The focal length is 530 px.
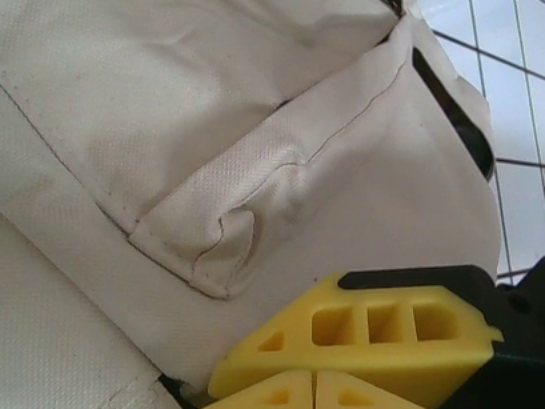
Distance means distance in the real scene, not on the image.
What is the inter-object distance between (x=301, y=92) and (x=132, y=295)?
0.100m

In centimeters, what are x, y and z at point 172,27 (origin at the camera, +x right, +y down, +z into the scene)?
(-3.0, -5.4, 16.2)

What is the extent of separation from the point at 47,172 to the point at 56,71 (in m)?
0.026

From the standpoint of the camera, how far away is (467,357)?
112 millimetres

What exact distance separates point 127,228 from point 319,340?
5.6 centimetres

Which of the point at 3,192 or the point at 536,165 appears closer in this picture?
the point at 3,192

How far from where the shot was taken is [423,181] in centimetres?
27.0

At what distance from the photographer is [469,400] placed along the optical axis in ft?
0.401

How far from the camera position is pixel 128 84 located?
0.479ft

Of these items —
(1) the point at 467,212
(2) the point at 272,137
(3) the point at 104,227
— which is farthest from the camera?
(1) the point at 467,212

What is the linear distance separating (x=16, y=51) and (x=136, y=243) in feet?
0.177

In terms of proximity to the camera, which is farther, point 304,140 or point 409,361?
point 304,140

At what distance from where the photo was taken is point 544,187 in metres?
0.511

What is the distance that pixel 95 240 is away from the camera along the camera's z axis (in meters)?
0.131

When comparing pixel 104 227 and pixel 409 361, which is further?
pixel 104 227

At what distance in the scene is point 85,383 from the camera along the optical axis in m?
0.122

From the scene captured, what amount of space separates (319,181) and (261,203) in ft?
0.113

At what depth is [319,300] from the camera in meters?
0.126

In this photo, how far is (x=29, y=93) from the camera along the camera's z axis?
129 millimetres

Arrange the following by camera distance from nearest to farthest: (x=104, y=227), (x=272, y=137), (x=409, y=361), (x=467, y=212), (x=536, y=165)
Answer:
(x=409, y=361) → (x=104, y=227) → (x=272, y=137) → (x=467, y=212) → (x=536, y=165)

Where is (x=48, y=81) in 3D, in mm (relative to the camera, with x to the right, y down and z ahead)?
(-55, -30, 133)

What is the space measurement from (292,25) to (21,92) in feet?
0.356

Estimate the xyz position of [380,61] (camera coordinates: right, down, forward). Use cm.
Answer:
(5.0, -6.6, 24.1)
